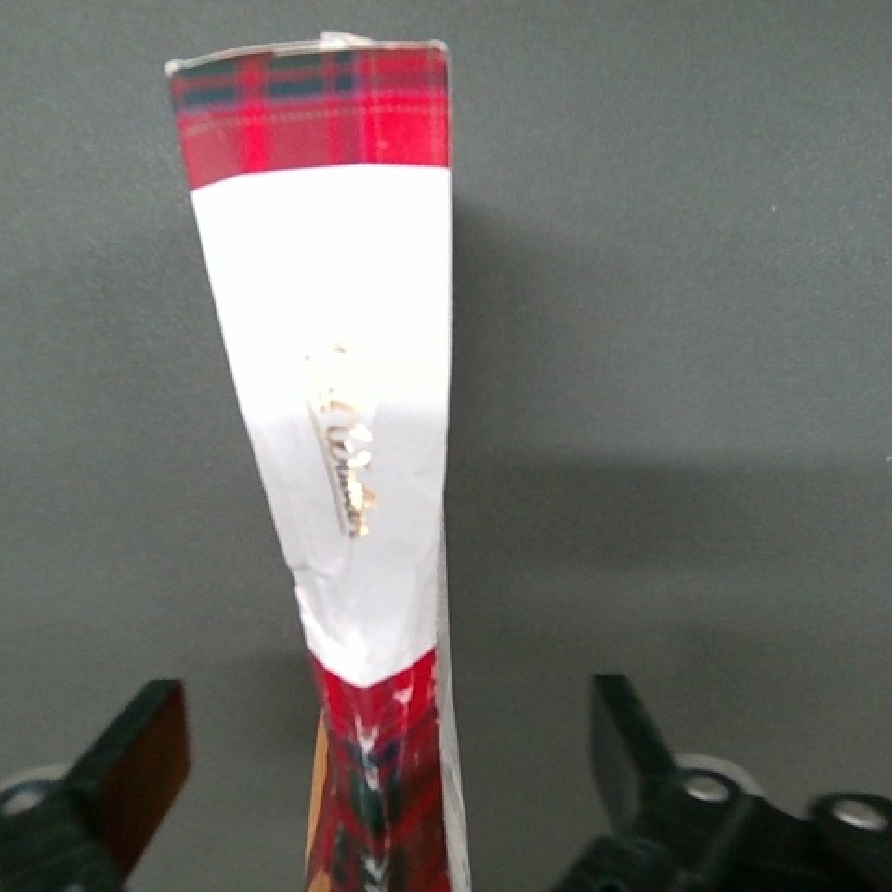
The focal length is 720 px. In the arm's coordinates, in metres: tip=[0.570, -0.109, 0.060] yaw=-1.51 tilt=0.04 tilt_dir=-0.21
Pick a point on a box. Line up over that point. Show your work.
Box: pixel (329, 314)
Spot straight below the gripper: (383, 686)
Offset right in the picture ≈ -0.003 m
Offset up in the picture ≈ 0.079 m
Picture right, in the arm's axes = (cos(yaw), sin(yaw)) = (cos(-1.51), sin(-1.51)) = (0.061, -0.998)
Picture up, in the arm's axes = (-sin(yaw), cos(yaw)) = (0.998, 0.061)
Move = offset right × picture right + offset up × picture up = -0.003 × (0.061, -0.998) + 0.079 × (0.998, 0.061) = (0.079, 0.008) m
Target = tip + move = (0.570, -0.109) + (0.079, 0.008) = (0.649, -0.101) m
Distance to move = √(0.079² + 0.008²) = 0.079 m
Already lined up (within 0.02 m)? 0.079 ≥ 0.02, so no
